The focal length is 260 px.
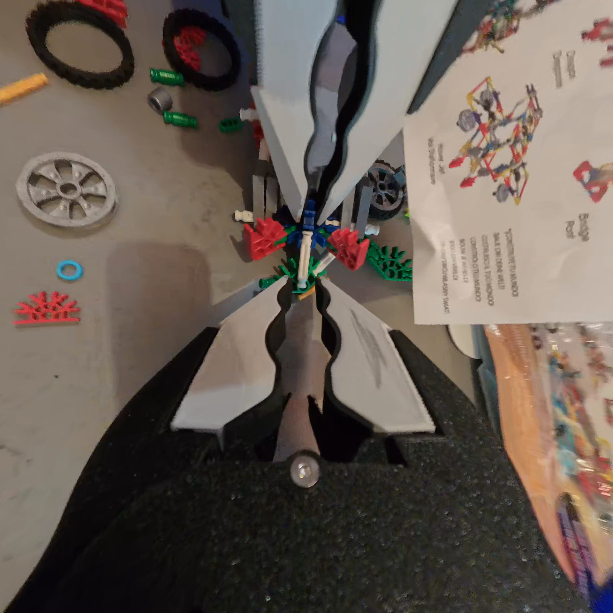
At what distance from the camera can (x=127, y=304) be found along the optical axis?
135 mm

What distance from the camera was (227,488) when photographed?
0.159ft

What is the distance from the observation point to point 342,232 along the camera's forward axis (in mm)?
135

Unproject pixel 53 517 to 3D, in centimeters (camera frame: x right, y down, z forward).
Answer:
(-11.2, 9.3, 11.3)

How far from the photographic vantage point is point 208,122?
16.3 cm

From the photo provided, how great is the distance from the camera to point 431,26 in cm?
8.5

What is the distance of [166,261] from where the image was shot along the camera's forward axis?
0.473 ft

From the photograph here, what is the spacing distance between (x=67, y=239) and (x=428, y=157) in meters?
0.173

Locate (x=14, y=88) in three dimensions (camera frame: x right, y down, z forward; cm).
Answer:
(-14.2, -10.6, 12.5)

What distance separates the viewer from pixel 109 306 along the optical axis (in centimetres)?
13.2

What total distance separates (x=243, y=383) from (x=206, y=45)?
220mm

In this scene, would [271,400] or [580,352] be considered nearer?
[271,400]

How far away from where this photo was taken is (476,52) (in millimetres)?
101

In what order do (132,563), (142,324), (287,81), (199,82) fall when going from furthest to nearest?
(199,82)
(142,324)
(287,81)
(132,563)

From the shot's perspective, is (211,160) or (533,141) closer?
(533,141)

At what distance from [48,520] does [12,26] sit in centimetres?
24.1

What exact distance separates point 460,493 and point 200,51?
0.253 metres

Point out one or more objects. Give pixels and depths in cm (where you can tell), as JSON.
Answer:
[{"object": "green connector", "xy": [291, 271]}, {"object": "small tyred wheel", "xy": [384, 192], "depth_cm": 19.9}]
